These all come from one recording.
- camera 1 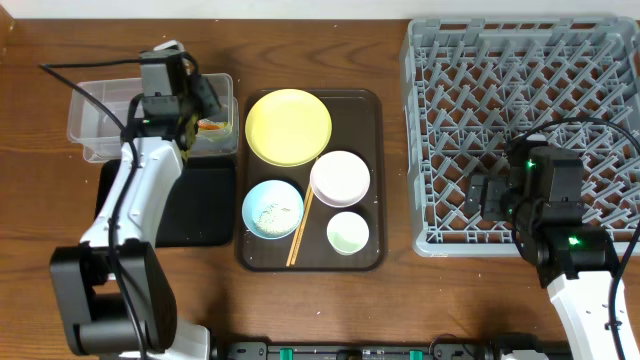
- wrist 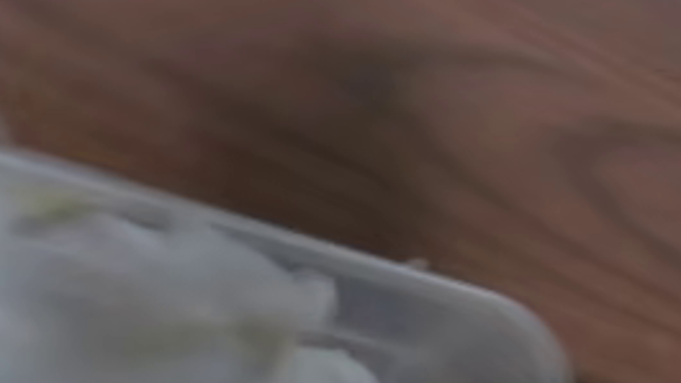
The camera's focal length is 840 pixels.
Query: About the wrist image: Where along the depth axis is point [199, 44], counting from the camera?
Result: 30.3 centimeters
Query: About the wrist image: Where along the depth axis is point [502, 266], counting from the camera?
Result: 29.4 centimeters
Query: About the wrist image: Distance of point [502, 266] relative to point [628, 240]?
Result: 5.3 centimeters
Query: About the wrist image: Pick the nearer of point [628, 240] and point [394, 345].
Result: point [394, 345]
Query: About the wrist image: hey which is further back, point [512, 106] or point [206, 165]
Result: point [512, 106]
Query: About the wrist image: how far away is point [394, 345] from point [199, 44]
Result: 12.7 centimeters
